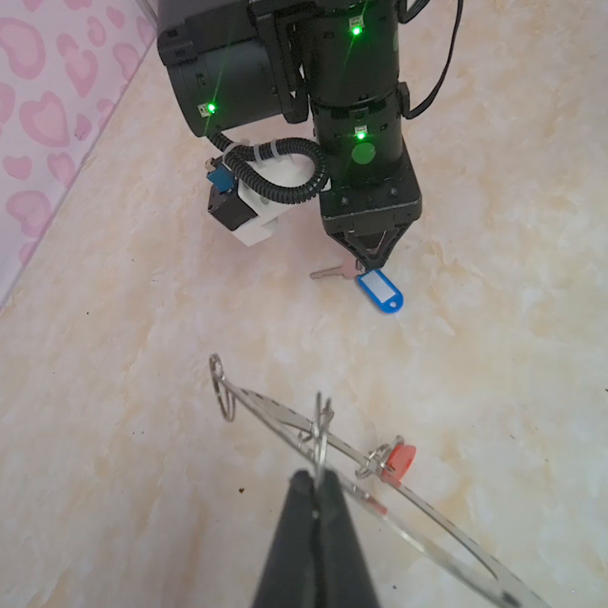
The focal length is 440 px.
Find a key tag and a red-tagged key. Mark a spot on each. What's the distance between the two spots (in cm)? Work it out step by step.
Key tag: at (374, 282), depth ≈ 36.6 cm
Red-tagged key: at (400, 461), depth ≈ 29.5 cm
Difference across the image ≈ 10.8 cm
Depth difference = 36.6 - 29.5 = 7.1 cm
Total distance = sqrt(difference across the image^2 + depth difference^2) = sqrt(10.8^2 + 7.1^2) = 12.9 cm
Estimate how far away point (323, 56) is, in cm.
23.2
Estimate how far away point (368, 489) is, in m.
0.294
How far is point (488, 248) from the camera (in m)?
0.353
